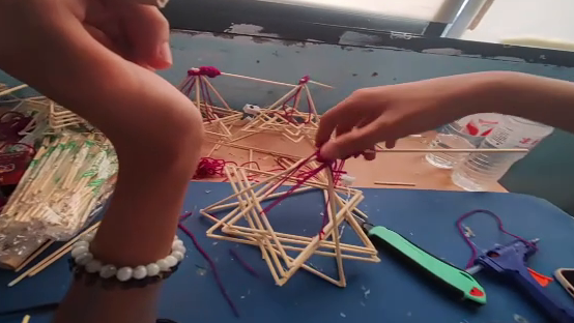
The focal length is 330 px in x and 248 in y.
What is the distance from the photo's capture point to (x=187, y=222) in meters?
0.417

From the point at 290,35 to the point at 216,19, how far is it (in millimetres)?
141

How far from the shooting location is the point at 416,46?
26.50 inches

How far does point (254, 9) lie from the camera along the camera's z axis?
549 mm

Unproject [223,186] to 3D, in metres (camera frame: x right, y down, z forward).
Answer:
(-0.094, 0.047, 0.480)

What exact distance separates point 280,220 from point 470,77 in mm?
450

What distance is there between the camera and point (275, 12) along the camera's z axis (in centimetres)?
56.2

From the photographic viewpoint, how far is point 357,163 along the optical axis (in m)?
0.621

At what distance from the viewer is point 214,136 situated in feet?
1.901

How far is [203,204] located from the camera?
1.456ft

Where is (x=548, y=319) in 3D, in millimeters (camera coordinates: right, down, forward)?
(282, 225, 400)

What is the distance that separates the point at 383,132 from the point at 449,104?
0.053 m

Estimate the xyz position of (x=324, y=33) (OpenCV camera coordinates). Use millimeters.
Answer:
(71, -325, 609)

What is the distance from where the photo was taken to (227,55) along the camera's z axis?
2.018 ft

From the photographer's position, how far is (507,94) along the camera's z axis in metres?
0.231

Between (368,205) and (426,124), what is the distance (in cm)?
28.9
